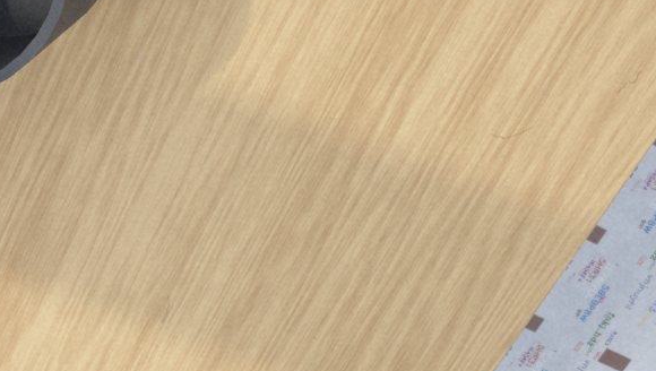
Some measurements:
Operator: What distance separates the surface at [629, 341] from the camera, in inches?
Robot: The camera is 57.9 inches from the surface at [629, 341].
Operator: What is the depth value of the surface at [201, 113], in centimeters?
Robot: The depth is 30.3 centimeters.
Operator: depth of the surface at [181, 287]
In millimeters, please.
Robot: Depth: 330 millimeters.
